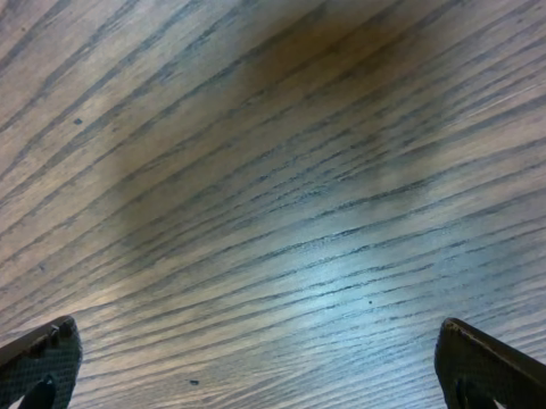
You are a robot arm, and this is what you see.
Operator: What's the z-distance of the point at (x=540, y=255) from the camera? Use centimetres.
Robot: 12.5 cm.
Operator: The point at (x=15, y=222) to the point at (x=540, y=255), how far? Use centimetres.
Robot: 18.5 cm.
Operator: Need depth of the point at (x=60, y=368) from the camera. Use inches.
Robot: 3.3 in.
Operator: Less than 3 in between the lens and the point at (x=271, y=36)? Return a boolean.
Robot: False
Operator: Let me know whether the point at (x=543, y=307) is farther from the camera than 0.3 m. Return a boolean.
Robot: False
